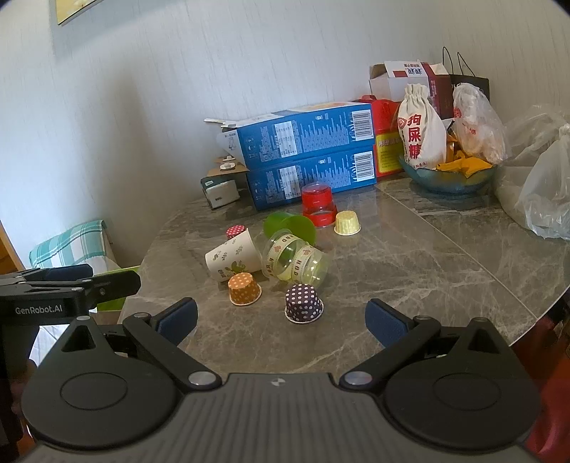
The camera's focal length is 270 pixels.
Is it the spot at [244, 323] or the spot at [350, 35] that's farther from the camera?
From the camera's viewpoint, the farther of the spot at [244, 323] and the spot at [350, 35] is the spot at [350, 35].
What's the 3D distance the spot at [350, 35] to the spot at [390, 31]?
The estimated distance from the spot at [390, 31] to the spot at [350, 35] is 16.1 centimeters.
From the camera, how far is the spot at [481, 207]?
From the viewpoint of this photo, the spot at [481, 207] is 42.4 centimeters away.
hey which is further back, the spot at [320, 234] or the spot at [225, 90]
Of the spot at [320, 234] and the spot at [225, 90], the one farther from the camera is the spot at [225, 90].
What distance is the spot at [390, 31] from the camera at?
The camera is separated from the spot at [390, 31] by 64.6 centimeters.
